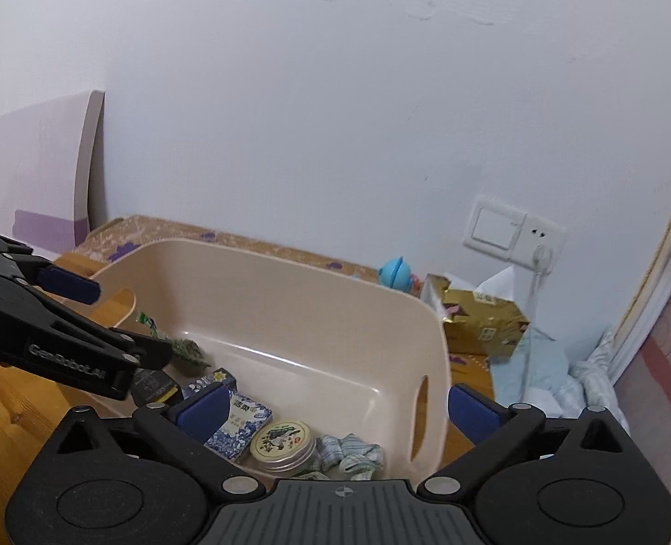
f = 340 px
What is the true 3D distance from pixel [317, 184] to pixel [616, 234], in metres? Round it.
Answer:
0.54 m.
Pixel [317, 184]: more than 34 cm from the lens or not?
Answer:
Yes.
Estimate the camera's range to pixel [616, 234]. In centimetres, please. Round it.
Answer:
46 cm.
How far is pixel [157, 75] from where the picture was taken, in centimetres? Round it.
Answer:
53 cm.
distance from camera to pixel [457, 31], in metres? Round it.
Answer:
0.40 m.
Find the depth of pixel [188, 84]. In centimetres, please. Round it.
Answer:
53 cm.
